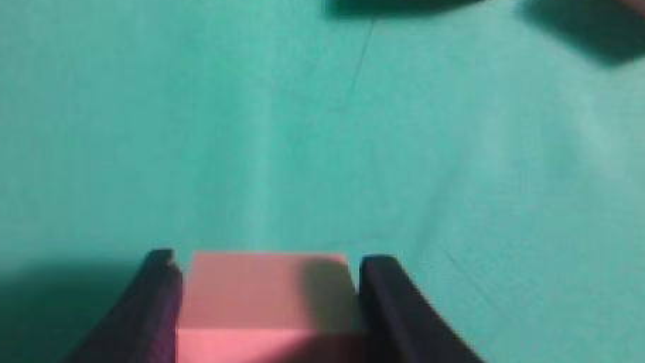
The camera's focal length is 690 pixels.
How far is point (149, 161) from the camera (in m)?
0.212
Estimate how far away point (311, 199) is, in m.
0.208
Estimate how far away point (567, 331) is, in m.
0.201
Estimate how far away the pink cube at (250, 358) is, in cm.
10.1
